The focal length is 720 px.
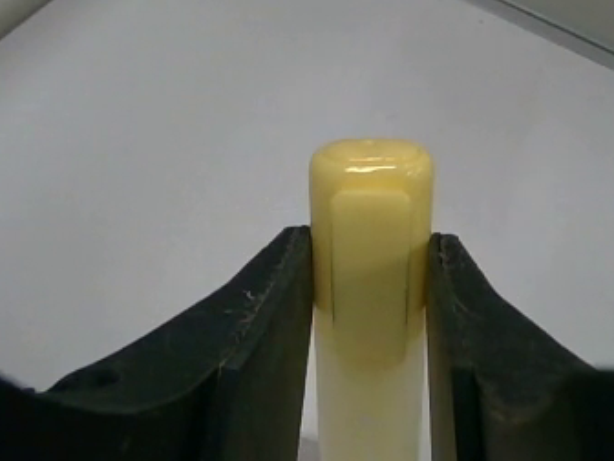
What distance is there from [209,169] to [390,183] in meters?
0.316

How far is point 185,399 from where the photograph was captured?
0.064 meters

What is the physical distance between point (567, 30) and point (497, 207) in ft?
0.928

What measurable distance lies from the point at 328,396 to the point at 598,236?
372mm

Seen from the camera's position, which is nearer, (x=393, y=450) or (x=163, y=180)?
(x=393, y=450)

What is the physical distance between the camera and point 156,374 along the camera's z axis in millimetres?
79

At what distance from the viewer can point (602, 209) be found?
0.488 meters

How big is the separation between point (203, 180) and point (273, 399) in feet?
1.100

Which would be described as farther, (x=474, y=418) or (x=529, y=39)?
(x=529, y=39)

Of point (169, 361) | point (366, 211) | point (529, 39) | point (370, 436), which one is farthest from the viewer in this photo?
point (529, 39)

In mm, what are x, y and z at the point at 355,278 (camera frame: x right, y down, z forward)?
(9, 9, 136)

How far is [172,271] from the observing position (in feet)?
1.278

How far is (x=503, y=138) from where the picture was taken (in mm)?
508

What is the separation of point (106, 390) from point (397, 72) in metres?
0.478

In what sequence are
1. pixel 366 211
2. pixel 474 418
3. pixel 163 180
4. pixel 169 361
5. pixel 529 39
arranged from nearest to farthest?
pixel 474 418 < pixel 169 361 < pixel 366 211 < pixel 163 180 < pixel 529 39

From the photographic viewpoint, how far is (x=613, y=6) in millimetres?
671

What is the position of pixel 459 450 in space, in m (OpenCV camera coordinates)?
(0.014, 0.020, 0.066)

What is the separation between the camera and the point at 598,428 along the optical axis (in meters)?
0.034

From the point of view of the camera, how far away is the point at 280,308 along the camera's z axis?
0.107 meters

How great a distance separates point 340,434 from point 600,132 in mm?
453

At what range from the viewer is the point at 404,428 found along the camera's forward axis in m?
0.159

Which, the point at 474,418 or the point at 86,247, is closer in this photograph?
the point at 474,418

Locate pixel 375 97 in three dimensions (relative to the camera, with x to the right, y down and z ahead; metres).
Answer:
(0.049, -0.094, 0.503)
